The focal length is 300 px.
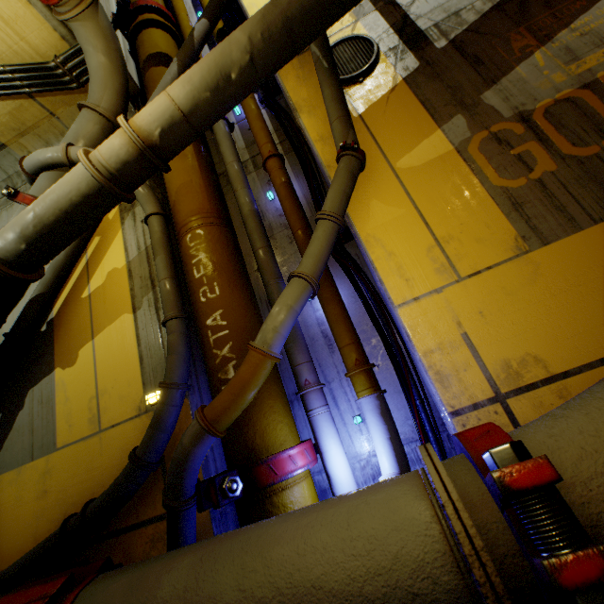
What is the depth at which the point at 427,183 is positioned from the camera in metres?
3.27

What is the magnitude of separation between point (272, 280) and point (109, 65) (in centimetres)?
384

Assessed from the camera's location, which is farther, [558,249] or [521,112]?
[521,112]

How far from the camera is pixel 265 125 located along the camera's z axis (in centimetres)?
432

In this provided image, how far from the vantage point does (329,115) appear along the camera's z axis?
3439 millimetres

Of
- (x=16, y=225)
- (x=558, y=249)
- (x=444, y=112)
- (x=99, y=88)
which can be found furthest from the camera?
(x=99, y=88)

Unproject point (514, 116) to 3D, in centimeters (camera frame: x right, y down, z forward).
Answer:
(226, -197, 320)

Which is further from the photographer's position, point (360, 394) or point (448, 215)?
point (448, 215)

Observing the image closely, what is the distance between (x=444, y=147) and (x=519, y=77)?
1.12 metres

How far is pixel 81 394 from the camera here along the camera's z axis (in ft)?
12.4

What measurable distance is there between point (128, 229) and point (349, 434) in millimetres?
4068

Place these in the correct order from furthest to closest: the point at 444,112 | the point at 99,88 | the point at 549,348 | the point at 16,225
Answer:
1. the point at 99,88
2. the point at 444,112
3. the point at 16,225
4. the point at 549,348

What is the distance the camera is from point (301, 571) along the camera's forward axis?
152 centimetres

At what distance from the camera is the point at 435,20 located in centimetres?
388

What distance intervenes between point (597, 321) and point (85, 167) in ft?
15.9

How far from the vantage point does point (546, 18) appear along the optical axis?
3430 mm

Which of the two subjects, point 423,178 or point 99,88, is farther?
point 99,88

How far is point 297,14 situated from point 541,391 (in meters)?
4.09

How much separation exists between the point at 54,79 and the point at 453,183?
5919mm

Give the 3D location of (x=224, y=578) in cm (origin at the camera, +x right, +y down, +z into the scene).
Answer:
(-42, 151, 164)

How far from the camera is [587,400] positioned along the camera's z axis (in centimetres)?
158

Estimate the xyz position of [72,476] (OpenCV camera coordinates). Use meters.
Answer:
(-2.65, 2.01, 3.48)

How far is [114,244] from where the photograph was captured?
172 inches
